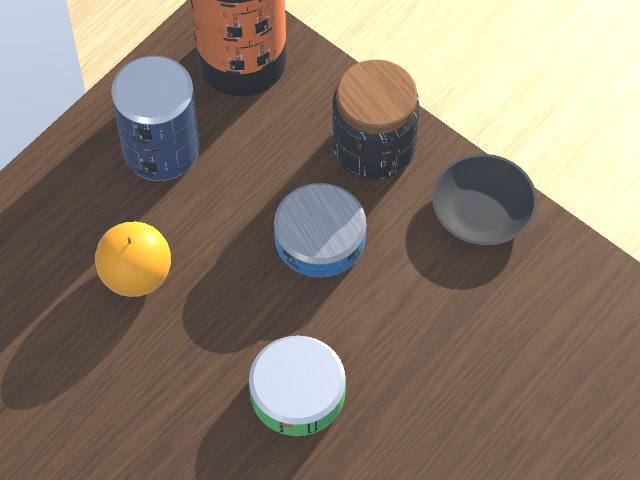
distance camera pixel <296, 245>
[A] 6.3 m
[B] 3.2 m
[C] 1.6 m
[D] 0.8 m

C

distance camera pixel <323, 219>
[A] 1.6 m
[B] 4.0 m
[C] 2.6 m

A

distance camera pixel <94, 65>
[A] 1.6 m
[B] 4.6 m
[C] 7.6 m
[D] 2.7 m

D

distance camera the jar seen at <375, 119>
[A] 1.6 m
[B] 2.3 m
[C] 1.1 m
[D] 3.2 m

A

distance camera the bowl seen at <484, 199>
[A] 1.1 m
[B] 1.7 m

B

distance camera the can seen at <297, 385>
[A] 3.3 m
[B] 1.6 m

B

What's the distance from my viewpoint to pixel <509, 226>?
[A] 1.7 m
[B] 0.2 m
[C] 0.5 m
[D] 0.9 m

A

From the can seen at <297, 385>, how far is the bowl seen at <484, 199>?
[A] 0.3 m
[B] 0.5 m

A

